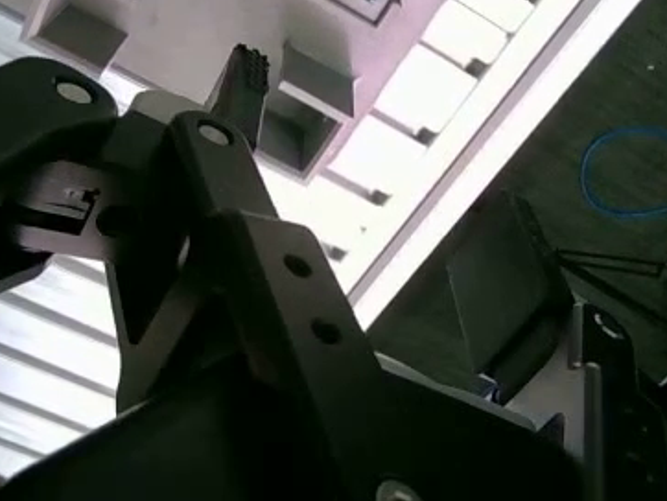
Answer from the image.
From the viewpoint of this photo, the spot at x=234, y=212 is 0.097 metres away.
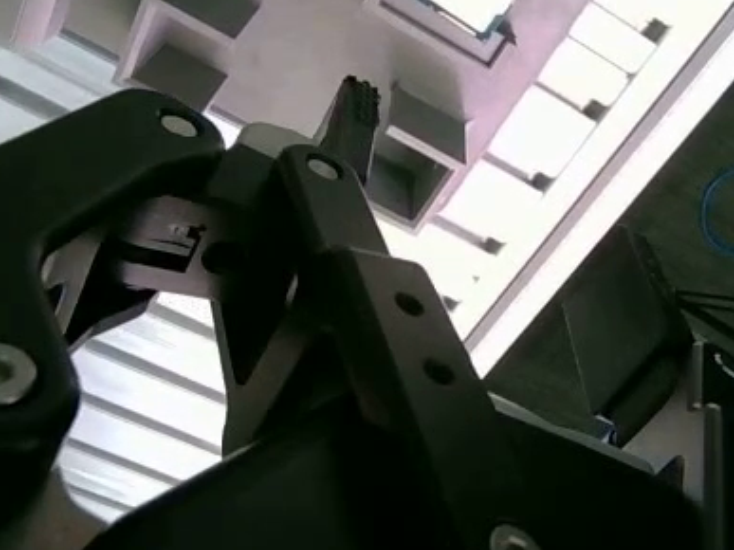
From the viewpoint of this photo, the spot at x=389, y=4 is 0.276 metres away.
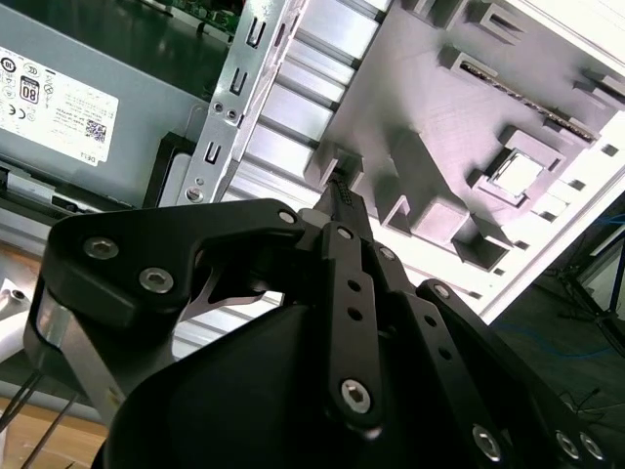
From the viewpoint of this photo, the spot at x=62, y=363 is 0.081 metres away.
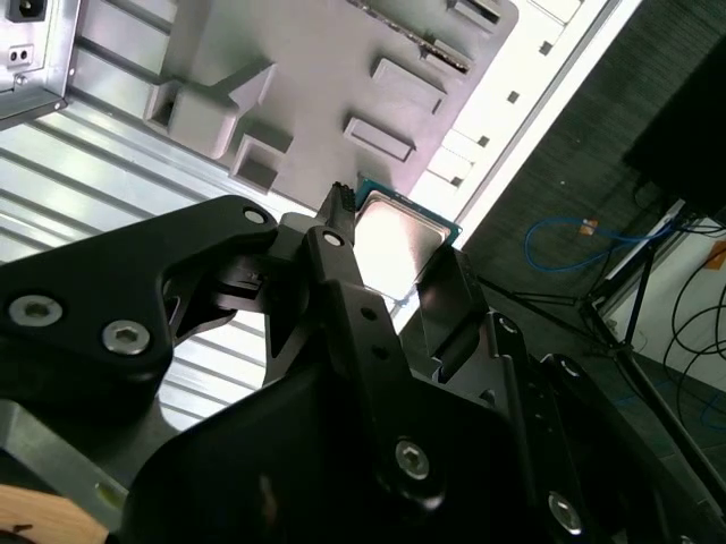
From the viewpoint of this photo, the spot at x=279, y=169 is 0.377 metres away.
